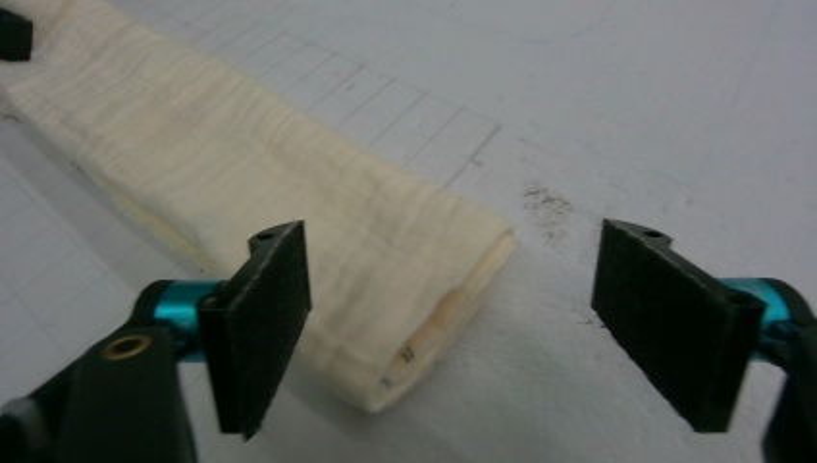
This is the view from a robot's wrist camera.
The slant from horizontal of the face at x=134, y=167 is 3 degrees.
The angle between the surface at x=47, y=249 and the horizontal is 0 degrees.
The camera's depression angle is 56 degrees.
